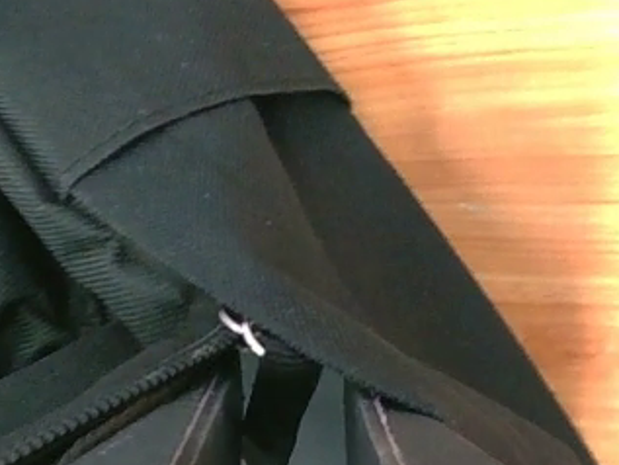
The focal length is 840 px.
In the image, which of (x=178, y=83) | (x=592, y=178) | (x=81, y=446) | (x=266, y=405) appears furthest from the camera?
(x=592, y=178)

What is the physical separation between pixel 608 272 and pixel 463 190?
0.134 ft

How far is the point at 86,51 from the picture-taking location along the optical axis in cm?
16.8

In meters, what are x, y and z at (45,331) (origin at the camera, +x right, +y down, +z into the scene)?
(-0.058, 0.022, 0.182)

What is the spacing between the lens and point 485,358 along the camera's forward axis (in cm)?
17.1

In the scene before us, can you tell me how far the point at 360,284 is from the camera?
0.545 feet

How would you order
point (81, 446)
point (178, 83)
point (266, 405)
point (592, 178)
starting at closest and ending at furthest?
1. point (81, 446)
2. point (266, 405)
3. point (178, 83)
4. point (592, 178)

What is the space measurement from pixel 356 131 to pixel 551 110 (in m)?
0.05

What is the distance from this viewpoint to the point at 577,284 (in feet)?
0.67

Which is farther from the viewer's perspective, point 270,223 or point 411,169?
point 411,169

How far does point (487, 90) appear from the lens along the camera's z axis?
8.49 inches

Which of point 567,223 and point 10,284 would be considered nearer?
point 10,284

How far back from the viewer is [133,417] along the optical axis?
0.362 feet

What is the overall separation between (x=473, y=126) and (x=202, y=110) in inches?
3.26

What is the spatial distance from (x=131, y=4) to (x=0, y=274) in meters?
0.07

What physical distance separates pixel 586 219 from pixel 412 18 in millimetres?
70

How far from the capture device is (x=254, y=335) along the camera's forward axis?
132 millimetres

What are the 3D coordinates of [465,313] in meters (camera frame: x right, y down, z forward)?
(0.033, 0.017, 0.175)

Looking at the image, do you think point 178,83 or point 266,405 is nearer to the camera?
point 266,405

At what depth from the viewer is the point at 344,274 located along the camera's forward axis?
16.5 cm

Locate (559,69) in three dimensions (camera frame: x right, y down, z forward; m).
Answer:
(0.062, -0.040, 0.209)

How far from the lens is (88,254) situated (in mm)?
158

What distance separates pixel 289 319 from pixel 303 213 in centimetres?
3.4
